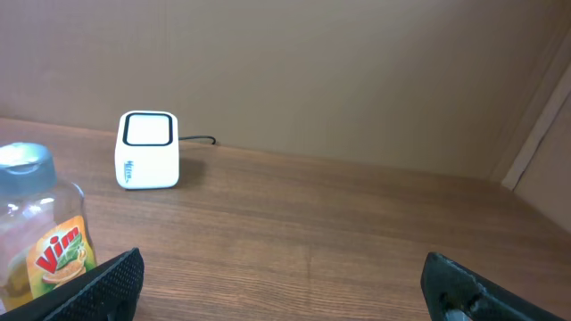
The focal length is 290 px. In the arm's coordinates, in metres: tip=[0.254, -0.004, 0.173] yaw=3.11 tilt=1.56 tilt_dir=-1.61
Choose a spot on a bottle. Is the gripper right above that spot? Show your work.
Bottle: at (46, 245)
Where the gripper would land: below the picture
Offset right in the picture ≈ -0.152 m
Offset up in the picture ≈ 0.082 m
Picture right, in the arm's axes = (cos(yaw), sin(yaw)) = (cos(3.11), sin(3.11)) = (-1.000, 0.032)
Picture up, in the arm's axes = (-sin(yaw), cos(yaw)) = (-0.032, -1.000)
Move = offset right · picture right + offset up · picture up = -0.152 · (-1.000, 0.032) + 0.082 · (-0.032, -1.000) = (0.149, -0.087) m
New position = tip + move = (0.254, -0.004) + (0.149, -0.087) = (0.403, -0.091) m
Length of the move = √(0.149² + (-0.087)²) = 0.173 m
Lined up (within 0.02 m)? 0.173 ≥ 0.02, so no
